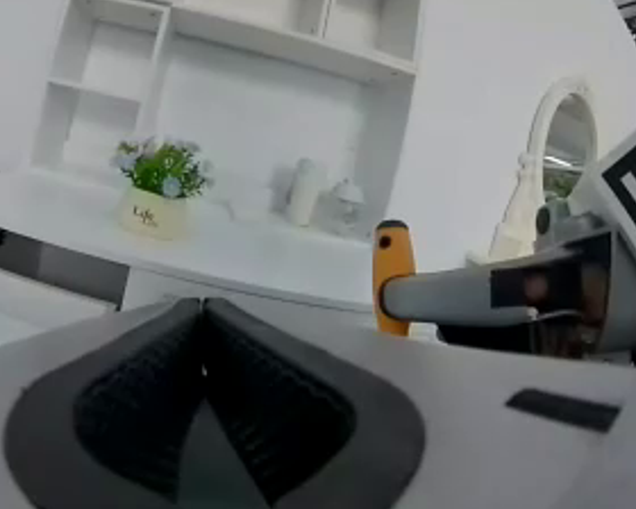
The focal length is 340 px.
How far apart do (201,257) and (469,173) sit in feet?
3.723

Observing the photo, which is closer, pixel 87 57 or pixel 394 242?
pixel 394 242

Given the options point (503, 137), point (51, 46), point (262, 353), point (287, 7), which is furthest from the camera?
point (503, 137)

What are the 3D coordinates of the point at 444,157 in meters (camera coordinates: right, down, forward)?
(0.474, -0.327, 1.267)

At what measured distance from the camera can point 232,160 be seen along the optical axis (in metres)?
1.014

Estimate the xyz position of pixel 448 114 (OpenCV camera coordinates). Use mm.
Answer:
(501, -475, 1220)

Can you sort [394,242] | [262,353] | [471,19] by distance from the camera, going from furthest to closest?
[471,19] → [394,242] → [262,353]

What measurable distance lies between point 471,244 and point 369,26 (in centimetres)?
92.5

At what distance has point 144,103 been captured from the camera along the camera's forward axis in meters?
0.669

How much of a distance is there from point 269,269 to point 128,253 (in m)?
0.244

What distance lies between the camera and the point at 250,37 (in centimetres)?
78.7

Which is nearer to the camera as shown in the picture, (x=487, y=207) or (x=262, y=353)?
(x=262, y=353)

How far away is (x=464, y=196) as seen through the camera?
1.355 metres

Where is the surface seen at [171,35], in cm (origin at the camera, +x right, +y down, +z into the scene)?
(-37.8, -58.9, 74.1)

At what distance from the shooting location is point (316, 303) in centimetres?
58.3

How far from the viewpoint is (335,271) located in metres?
0.729

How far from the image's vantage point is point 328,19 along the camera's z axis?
758 millimetres

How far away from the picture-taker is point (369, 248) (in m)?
1.015

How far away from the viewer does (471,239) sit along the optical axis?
143.4cm

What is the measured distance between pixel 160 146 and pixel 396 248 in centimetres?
48.9

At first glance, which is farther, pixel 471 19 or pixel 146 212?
pixel 471 19

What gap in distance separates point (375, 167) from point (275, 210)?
0.338m

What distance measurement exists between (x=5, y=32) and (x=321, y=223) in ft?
3.946
